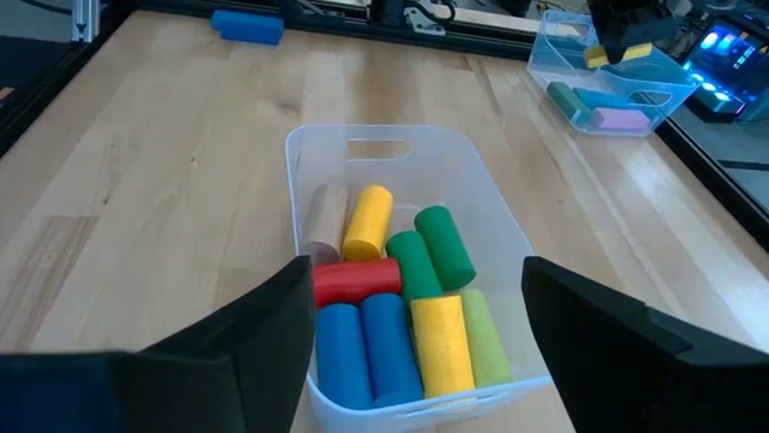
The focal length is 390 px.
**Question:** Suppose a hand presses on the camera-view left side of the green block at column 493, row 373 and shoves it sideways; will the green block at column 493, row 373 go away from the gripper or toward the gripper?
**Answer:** away from the gripper

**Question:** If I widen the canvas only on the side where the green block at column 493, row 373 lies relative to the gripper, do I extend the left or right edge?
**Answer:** right

